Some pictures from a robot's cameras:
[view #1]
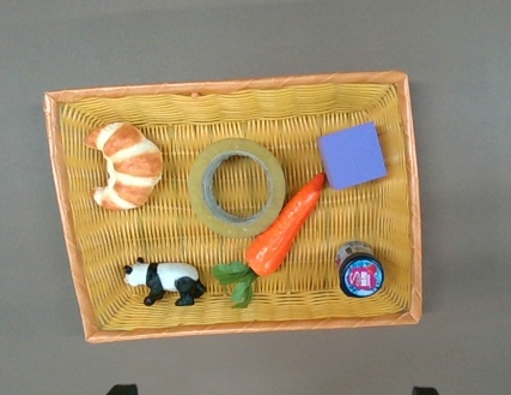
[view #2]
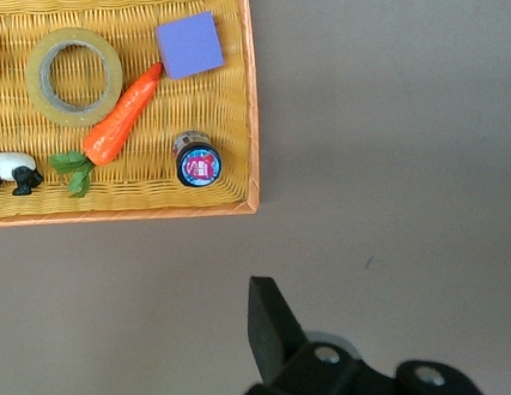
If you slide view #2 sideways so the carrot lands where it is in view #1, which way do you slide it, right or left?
Right.

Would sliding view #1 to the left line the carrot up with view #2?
Yes.

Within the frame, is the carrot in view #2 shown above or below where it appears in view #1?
Above.

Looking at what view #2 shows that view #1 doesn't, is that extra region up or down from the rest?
Down.

